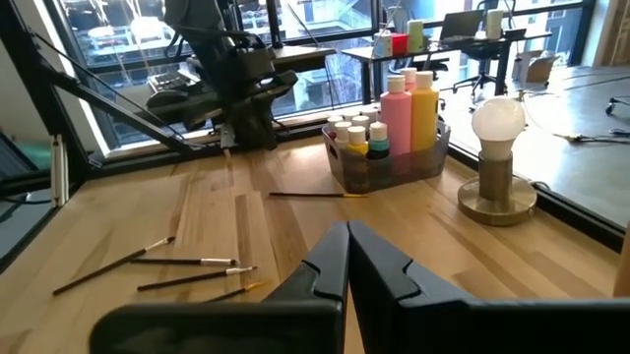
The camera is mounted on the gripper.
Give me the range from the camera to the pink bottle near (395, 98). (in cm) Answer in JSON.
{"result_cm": 50}
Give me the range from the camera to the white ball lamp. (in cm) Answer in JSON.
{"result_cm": 42}
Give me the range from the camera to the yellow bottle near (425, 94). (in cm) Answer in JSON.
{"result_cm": 50}
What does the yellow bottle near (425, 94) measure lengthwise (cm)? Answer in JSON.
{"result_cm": 12}
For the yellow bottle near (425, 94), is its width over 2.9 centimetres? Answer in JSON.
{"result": true}
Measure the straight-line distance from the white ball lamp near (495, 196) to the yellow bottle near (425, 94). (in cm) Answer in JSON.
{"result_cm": 19}
